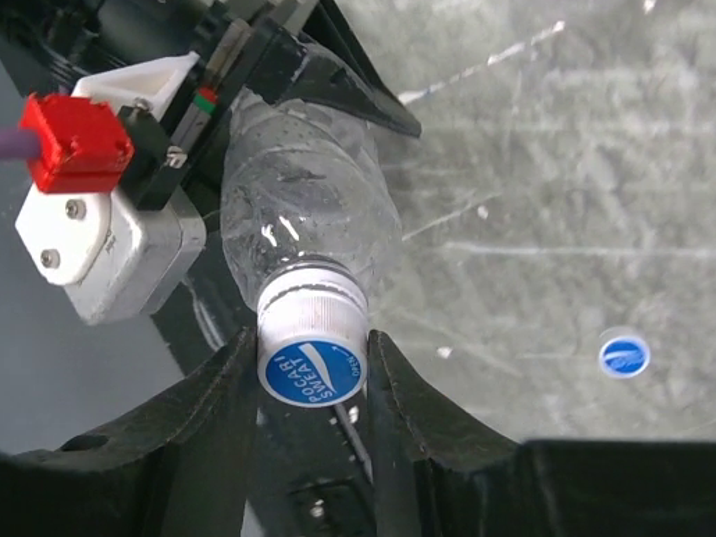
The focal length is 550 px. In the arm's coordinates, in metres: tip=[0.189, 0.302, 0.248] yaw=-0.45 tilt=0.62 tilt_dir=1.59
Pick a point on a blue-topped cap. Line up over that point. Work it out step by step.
Blue-topped cap: pixel (310, 367)
Going straight down, the gripper lands at: (311, 344)
Error right in the picture ≈ 0.004 m
Error up in the picture ≈ 0.000 m
Picture right, in the arm's axes = (cos(yaw), sin(yaw)) = (cos(-0.45), sin(-0.45)) = (0.900, -0.435)
Picture up, in the arm's axes = (-sin(yaw), cos(yaw)) = (0.435, 0.900)
Move = error right × picture right + error up × picture up = 0.004 × (0.900, -0.435) + 0.000 × (0.435, 0.900) = (0.004, -0.002) m
Target = tip + move = (0.189, 0.302) + (0.004, -0.002) = (0.193, 0.300) m
Distance to move = √(0.004² + (-0.002)²) = 0.004 m
Lined up to begin with (within 0.02 m)? 0.004 < 0.02, so yes
